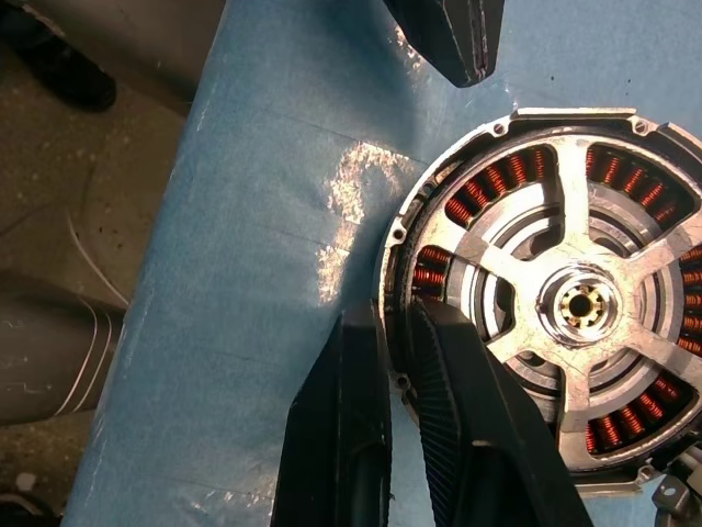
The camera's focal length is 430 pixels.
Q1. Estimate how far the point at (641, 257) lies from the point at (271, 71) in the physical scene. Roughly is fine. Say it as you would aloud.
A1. five inches

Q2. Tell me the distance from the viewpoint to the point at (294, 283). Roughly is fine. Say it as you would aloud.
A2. six inches

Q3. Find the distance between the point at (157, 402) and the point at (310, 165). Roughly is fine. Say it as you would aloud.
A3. four inches

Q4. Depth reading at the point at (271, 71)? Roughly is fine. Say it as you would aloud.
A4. six inches

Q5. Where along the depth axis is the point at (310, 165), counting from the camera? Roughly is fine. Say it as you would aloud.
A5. six inches

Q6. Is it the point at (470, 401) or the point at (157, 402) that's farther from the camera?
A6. the point at (157, 402)

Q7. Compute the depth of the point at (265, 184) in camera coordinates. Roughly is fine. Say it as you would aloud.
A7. six inches

